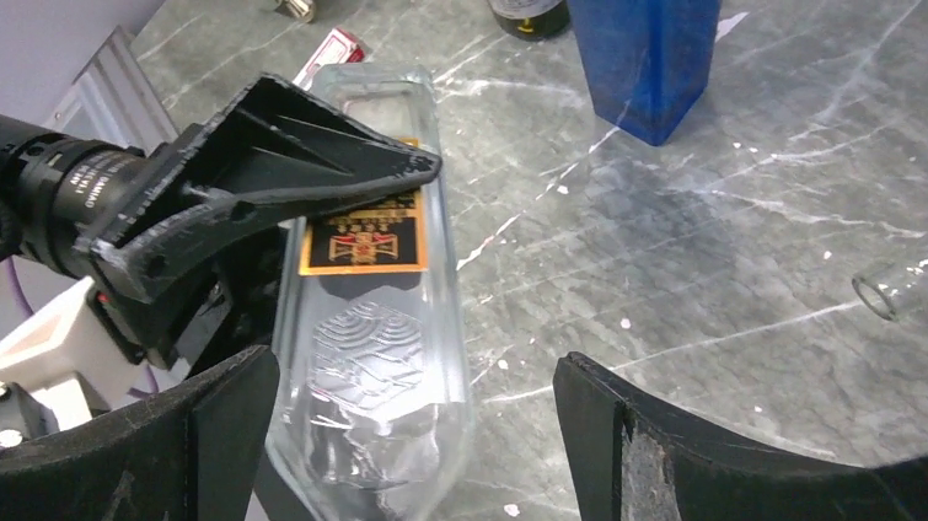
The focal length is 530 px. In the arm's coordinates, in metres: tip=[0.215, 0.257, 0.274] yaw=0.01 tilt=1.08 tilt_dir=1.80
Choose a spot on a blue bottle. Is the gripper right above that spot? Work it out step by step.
Blue bottle: pixel (643, 37)
Spot straight below the gripper: (447, 362)
Error right in the picture ≈ 0.067 m
Error up in the picture ≈ 0.164 m
Picture right, in the arm's axes = (cos(yaw), sin(yaw)) = (cos(0.01), sin(0.01)) = (1.000, 0.010)
Picture up, in the arm's axes = (-sin(yaw), cos(yaw)) = (-0.010, 1.000)
Move = error right · picture right + error up · picture up = 0.067 · (1.000, 0.010) + 0.164 · (-0.010, 1.000) = (0.065, 0.165) m
New position = tip + move = (0.215, 0.257) + (0.065, 0.165) = (0.280, 0.422) m
Distance to move = √(0.065² + 0.165²) = 0.177 m
Lined up (within 0.02 m)? 0.177 ≥ 0.02, so no
